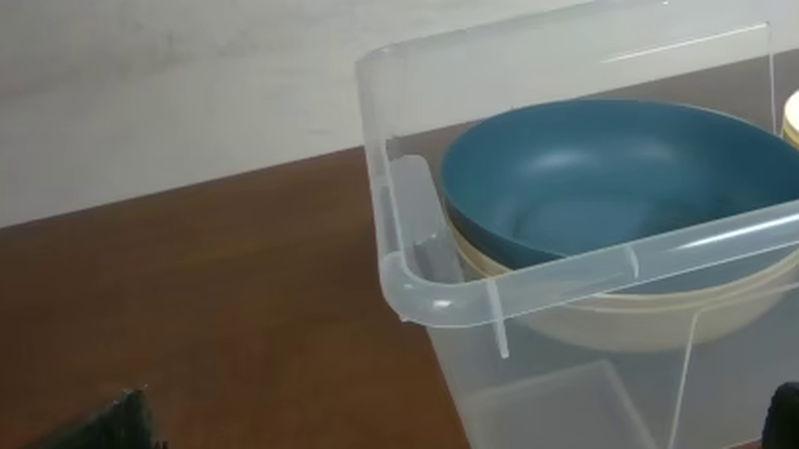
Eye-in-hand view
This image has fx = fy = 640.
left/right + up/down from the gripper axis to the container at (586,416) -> Right by 44 mm, then down by 105 mm
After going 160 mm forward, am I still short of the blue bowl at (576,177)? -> Yep
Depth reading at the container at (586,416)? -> 235 mm
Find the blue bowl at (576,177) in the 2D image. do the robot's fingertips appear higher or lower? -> Lower
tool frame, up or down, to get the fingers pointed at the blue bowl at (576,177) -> Down
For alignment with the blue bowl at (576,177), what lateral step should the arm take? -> Right by 72 mm
